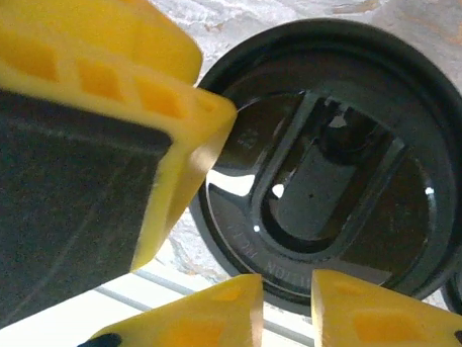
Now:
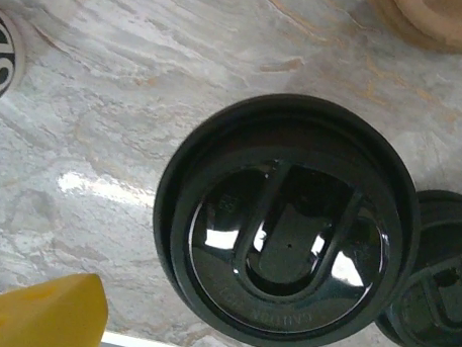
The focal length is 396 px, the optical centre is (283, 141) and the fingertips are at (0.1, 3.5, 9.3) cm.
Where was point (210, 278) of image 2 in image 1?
[225, 219]
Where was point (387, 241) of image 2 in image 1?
[434, 208]
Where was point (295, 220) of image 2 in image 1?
[320, 166]
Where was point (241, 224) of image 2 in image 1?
[259, 164]
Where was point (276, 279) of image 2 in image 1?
[294, 233]
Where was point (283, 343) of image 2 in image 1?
[298, 306]
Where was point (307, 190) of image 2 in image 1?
[338, 132]
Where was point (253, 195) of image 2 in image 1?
[275, 132]
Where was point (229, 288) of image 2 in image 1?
[245, 234]
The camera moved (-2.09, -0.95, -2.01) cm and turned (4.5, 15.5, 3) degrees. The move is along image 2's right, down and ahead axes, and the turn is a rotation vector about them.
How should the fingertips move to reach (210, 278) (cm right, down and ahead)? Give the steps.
Same point in image 1: (225, 219)
Lens distortion: small
Corrected for the turn = (225, 219) rotated by (-4.5, -15.5, -3) degrees = (111, 266)
Disparity in x = 111 - 210 = -99 px
Pixels from centre = 111 - 283 = -172 px
Depth = (focal length × move right - pixels from centre × move ahead) / disparity = (396 × (-2.09) - (-172) × (-2.01)) / (-99) = (-827.64 - 345.72) / (-99) = -1173.36 / (-99) = 11.9 cm
Right of the camera = (x - centre x) × depth / focal length = (210 - 283) × 11.9 / 396 = -2.2 cm
Down from the camera = (y - centre y) × depth / focal length = (278 - 141) × 11.9 / 396 = 4.1 cm
Offset = (right, down, depth) - fingertips = (-2.2, 4.1, 11.9) - (0.1, 3.5, 9.3) = (-2.3, 0.6, 2.6) cm
Would closing now pinch that exact spot? no
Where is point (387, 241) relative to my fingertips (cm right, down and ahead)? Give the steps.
Same point in image 1: (434, 208)
Lens distortion: small
Corrected for the turn = (434, 208) rotated by (-4.5, -15.5, -3) degrees = (325, 230)
Disparity in x = 325 - 387 = -62 px
Pixels from centre = 325 - 283 = 42 px
Depth = (focal length × move right - pixels from centre × move ahead) / disparity = (396 × (-2.09) - 42 × (-2.01)) / (-62) = (-827.64 - (-84.42)) / (-62) = -743.22 / (-62) = 12.0 cm
Right of the camera = (x - centre x) × depth / focal length = (387 - 283) × 12.0 / 396 = 3.2 cm
Down from the camera = (y - centre y) × depth / focal length = (241 - 141) × 12.0 / 396 = 3.0 cm
Offset = (right, down, depth) - fingertips = (3.2, 3.0, 12.0) - (0.1, 3.5, 9.3) = (3.1, -0.5, 2.7) cm
Would closing now pinch that exact spot? no
